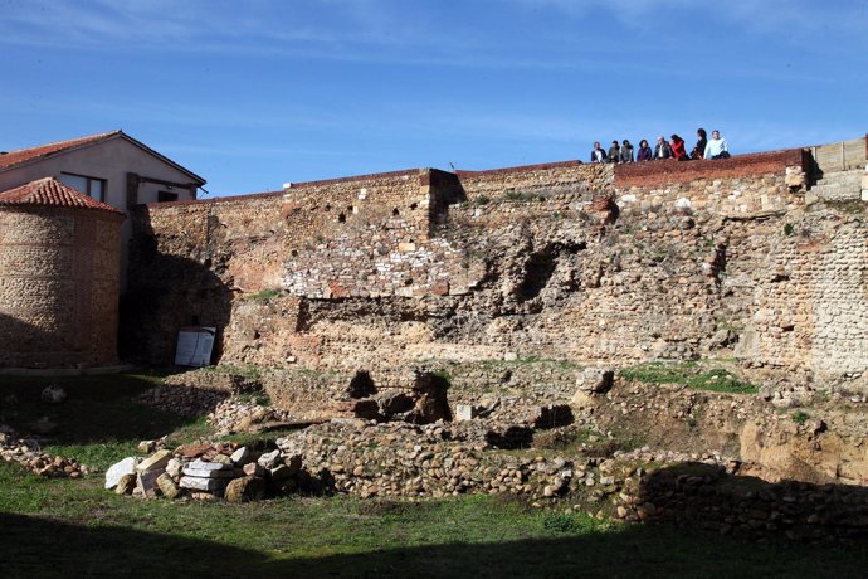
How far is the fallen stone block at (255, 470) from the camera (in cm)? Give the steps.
Endpoints: (242, 469), (265, 470)
True span ~ 34.1 cm
Span in pixels = sqrt((265 - 242)**2 + (470 - 469)**2) = 23 px
Focal length ~ 890 px
Distance = focal length * true span / span in pixels = 890 * 34.1 / 23 = 1319.5 cm
